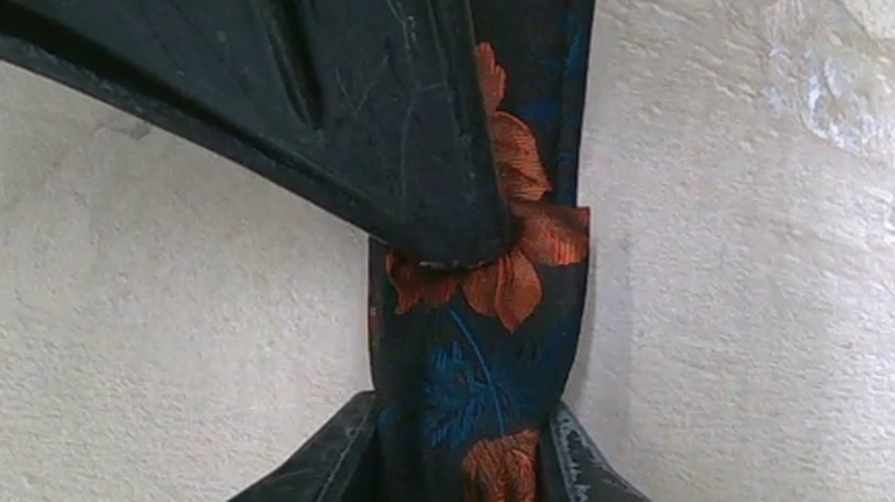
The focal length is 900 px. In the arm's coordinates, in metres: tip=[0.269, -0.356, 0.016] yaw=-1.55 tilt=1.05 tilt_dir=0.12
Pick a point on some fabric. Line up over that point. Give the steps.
Fabric: at (474, 329)
Where the gripper would land: (463, 417)
Error right in the image ≈ 0.003 m
Error up in the image ≈ 0.013 m
Image right, in the arm's axes = (cos(yaw), sin(yaw)) = (cos(-1.55), sin(-1.55)) = (0.021, -1.000)
Image up, in the arm's axes = (-sin(yaw), cos(yaw)) = (1.000, 0.021)
Move = error right × image right + error up × image up = 0.003 × (0.021, -1.000) + 0.013 × (1.000, 0.021) = (0.013, -0.003) m
Goal = tip + move = (0.269, -0.356) + (0.013, -0.003) = (0.282, -0.359) m
Length of the move = √(0.013² + (-0.003)²) = 0.013 m
Lined up to begin with (within 0.02 m)? 0.013 < 0.02, so yes
